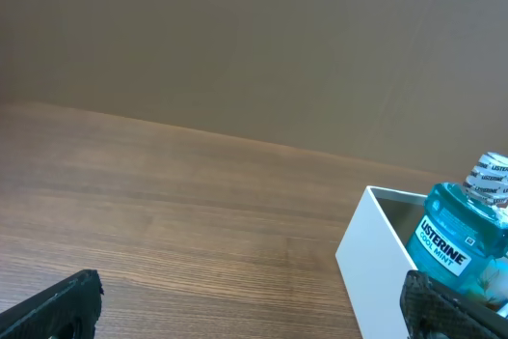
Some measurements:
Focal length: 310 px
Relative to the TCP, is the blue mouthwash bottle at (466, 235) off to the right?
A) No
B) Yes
B
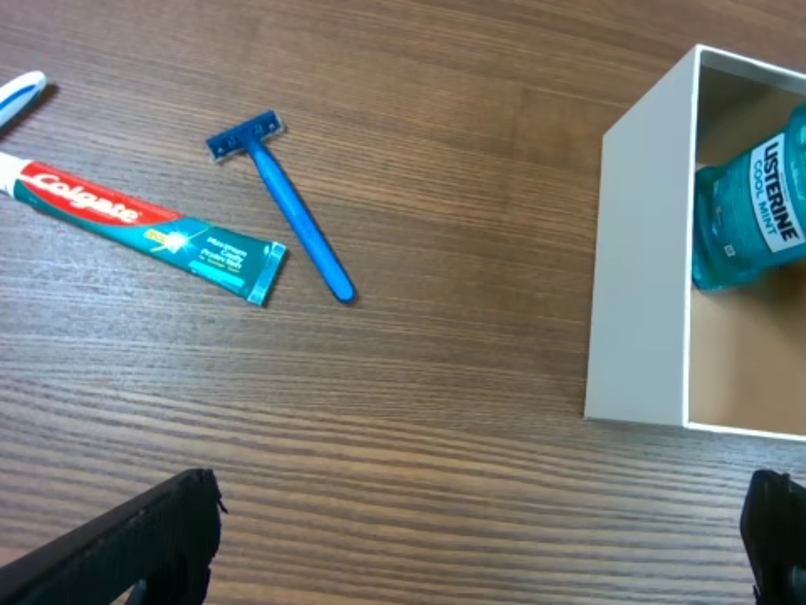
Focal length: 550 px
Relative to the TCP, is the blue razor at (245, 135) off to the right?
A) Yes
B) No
B
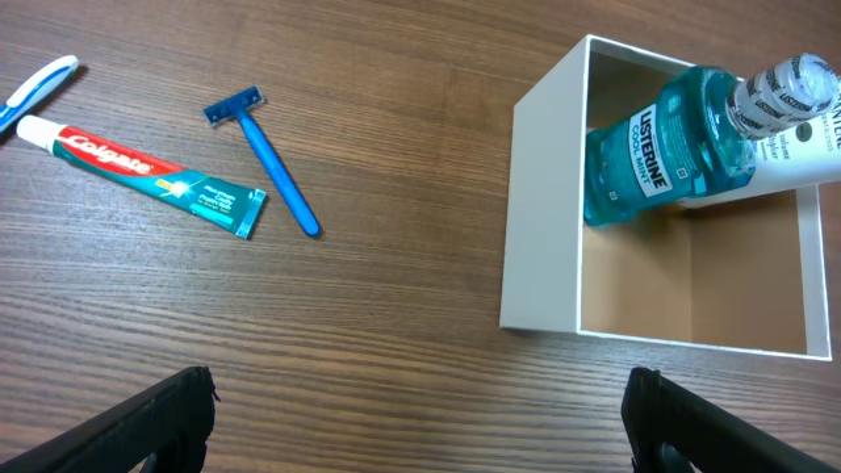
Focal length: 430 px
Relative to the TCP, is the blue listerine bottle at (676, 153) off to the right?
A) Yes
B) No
A
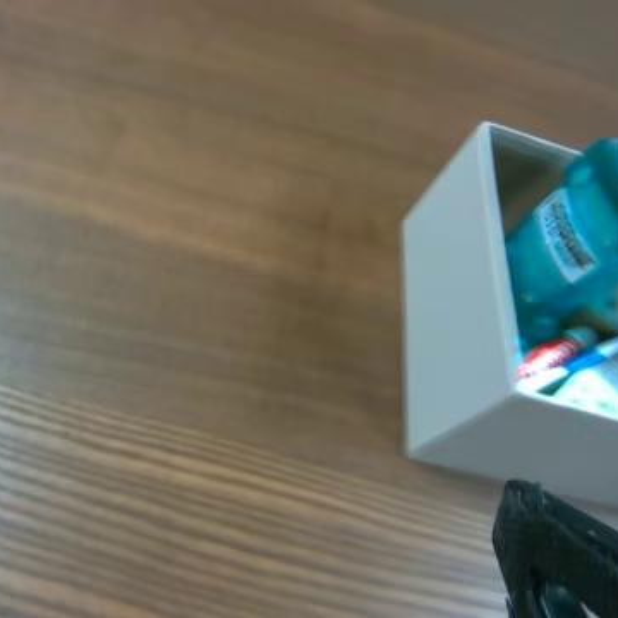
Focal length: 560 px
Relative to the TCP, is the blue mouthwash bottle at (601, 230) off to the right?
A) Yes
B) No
A
